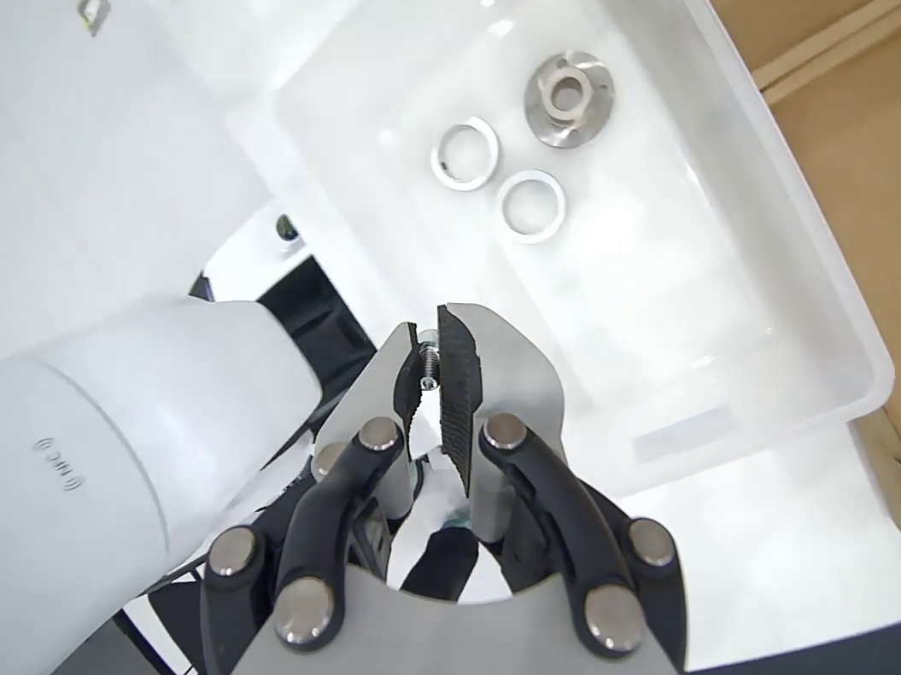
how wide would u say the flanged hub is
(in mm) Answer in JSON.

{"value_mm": 56}

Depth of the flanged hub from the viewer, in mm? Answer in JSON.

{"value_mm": 248}

